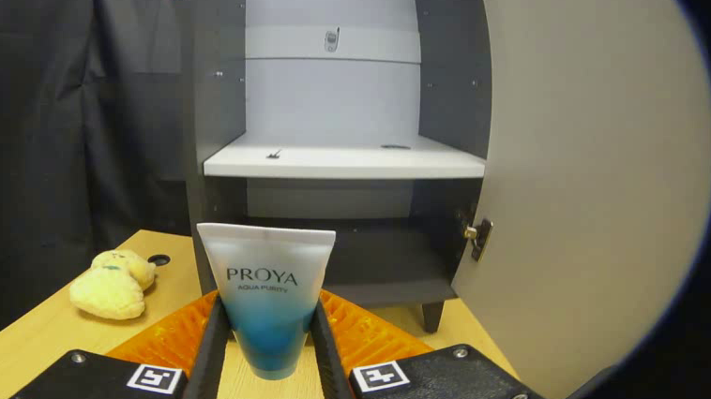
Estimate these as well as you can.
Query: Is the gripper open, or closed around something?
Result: Closed around a tube
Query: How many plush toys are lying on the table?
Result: One
Query: From the viewpoint of this shot, is the wooden table at column 60, row 339 under 34 centimetres away? True or false?
Result: true
Query: Let me check the distance from the yellow plush toy at column 113, row 283 to the wooden table at column 60, row 339. (in cm) Tell me briefly.
Result: I'd say 9.5 centimetres.
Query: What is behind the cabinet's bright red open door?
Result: The open door isn't red; it's grayish-beige
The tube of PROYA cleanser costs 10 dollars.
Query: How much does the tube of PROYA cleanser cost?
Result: 10 dollars
Query: Check whether the distance from the camera to the point at column 307, row 199 is below 20 centimetres. True or false?
Result: false
